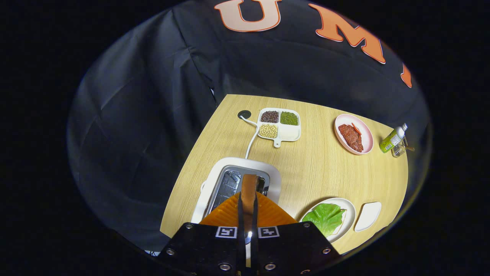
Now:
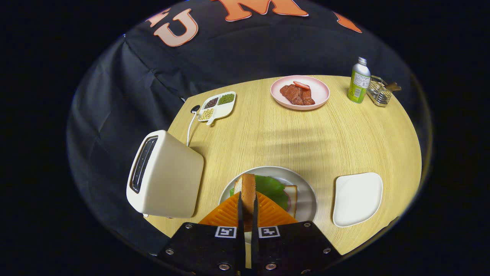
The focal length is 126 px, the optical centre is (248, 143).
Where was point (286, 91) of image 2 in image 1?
[346, 132]
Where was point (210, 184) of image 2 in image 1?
hidden
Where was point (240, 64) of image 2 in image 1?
[299, 79]
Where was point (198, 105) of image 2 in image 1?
[247, 112]
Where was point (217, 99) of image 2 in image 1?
[277, 114]
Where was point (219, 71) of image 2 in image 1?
[272, 76]
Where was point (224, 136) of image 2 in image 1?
[293, 163]
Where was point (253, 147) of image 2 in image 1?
[321, 180]
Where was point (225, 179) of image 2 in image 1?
[296, 205]
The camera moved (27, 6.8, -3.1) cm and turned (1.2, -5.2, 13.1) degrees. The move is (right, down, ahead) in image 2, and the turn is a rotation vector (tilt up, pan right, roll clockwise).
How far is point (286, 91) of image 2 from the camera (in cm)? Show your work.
In image 1: (346, 132)
Lens distortion: too large to triangulate
Depth ≈ 39.4 cm
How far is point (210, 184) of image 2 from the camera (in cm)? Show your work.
In image 1: hidden, so can't triangulate
Depth ≈ 30.9 cm
